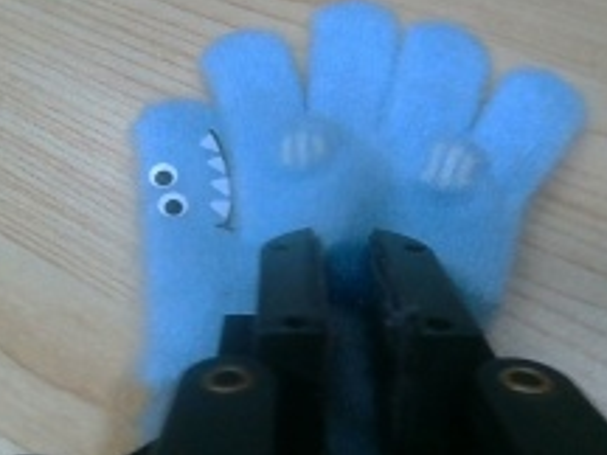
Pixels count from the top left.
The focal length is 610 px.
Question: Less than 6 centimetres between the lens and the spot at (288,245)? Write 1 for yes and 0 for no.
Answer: 0

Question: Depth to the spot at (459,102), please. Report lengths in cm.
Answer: 12

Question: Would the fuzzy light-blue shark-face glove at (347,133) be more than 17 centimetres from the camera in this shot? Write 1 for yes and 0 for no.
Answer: 0

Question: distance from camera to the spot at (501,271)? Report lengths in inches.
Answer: 4

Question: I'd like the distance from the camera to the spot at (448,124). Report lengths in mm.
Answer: 115

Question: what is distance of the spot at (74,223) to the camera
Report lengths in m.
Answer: 0.12

